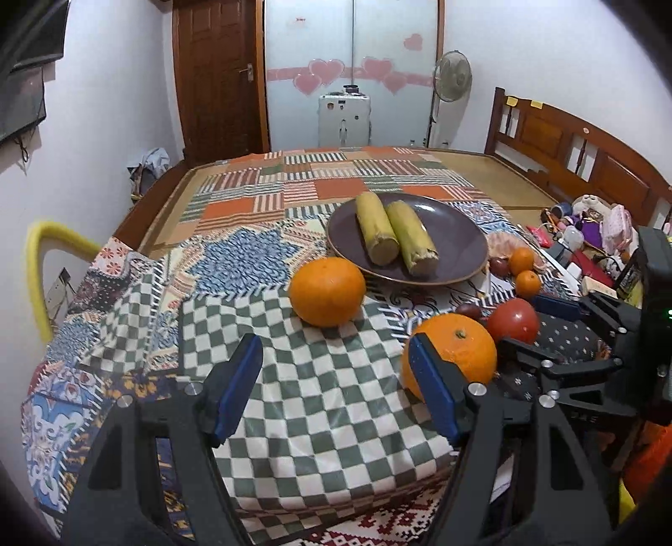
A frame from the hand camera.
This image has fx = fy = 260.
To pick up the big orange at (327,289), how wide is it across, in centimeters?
roughly 6.1 cm

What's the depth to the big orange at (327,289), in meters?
roughly 0.192 m

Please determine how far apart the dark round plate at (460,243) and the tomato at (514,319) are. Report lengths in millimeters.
roughly 144 mm

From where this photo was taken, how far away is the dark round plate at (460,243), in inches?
roughly 11.4 in

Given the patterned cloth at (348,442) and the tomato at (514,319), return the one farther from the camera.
the tomato

